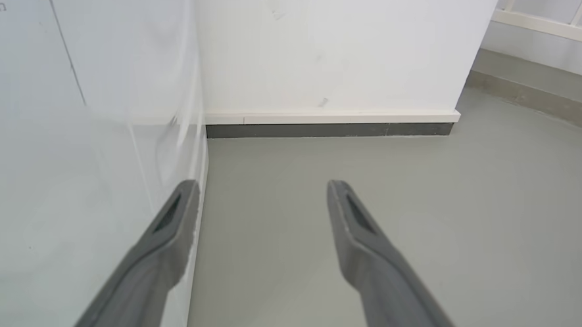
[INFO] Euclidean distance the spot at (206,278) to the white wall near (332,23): 24.0 inches
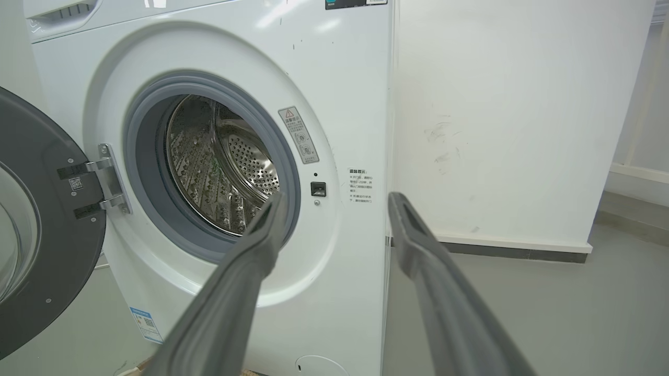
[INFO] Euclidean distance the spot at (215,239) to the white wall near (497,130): 34.5 inches
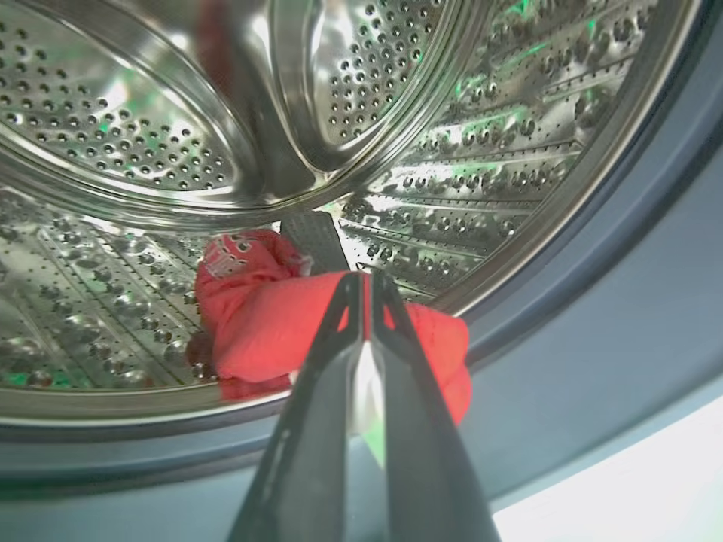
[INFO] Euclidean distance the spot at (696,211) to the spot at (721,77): 1.8 inches
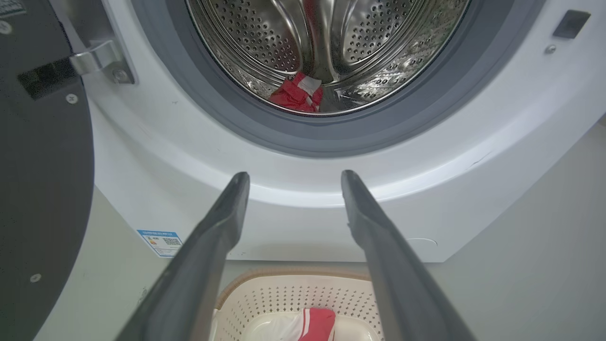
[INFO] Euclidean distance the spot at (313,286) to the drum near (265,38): 21.5 inches
